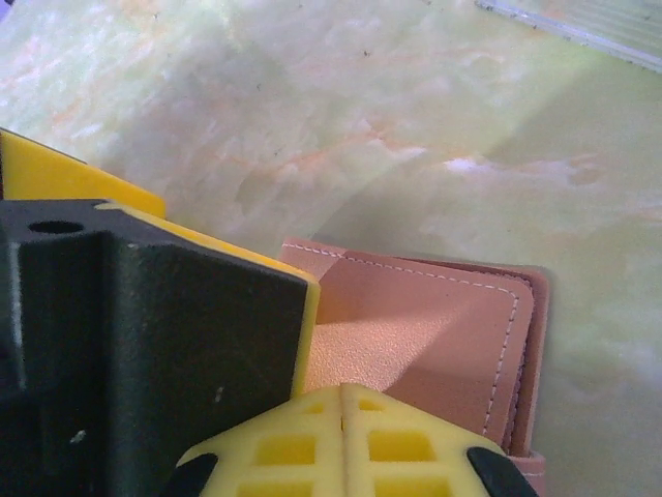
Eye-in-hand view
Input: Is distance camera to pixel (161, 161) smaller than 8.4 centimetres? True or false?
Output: false
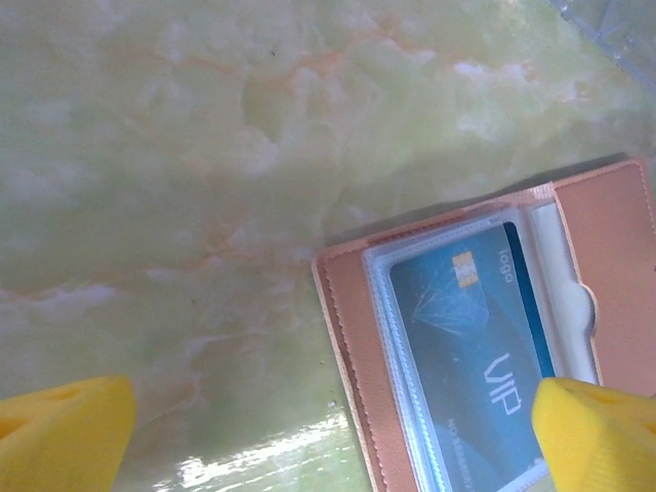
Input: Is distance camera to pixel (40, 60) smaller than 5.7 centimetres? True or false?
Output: false
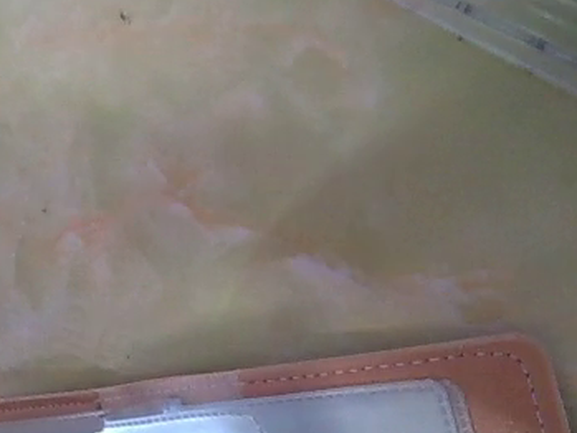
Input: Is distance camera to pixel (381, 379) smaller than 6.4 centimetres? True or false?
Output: false
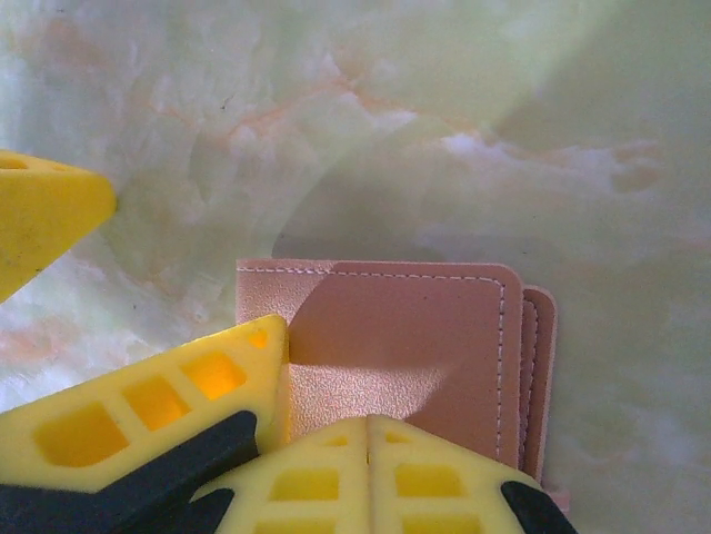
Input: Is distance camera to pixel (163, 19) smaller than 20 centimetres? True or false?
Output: true
